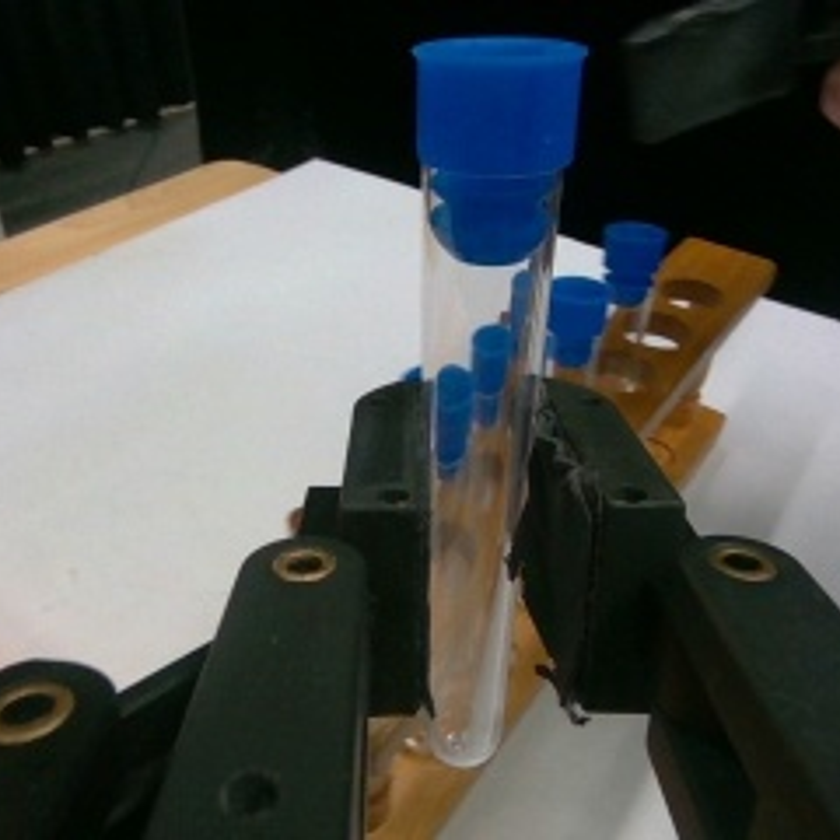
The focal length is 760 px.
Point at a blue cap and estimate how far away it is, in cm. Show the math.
Pixel: (579, 292)
Endpoints: (579, 278), (579, 365)
Apparent span = 365 - 278 = 87 px
Real span ≈ 2.2 cm
Depth = focal length × real span / apparent span = 760 × 2.2 / 87 = 19.2 cm
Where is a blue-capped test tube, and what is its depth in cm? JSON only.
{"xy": [495, 82], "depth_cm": 5.9}
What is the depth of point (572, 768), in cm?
21.9
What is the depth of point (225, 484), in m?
0.305
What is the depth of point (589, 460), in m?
0.081
